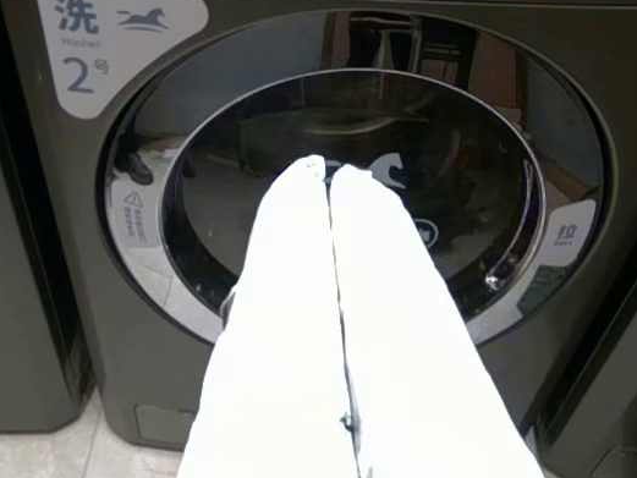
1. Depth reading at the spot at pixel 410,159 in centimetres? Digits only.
82.8
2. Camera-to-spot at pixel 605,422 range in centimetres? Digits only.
118.5
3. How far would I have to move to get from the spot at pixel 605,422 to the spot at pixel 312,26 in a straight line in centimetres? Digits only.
78.1
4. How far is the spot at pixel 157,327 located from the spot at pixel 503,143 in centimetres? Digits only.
49.2
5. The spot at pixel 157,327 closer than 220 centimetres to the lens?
Yep
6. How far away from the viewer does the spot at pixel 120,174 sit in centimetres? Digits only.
83.2
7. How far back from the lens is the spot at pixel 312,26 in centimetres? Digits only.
69.6
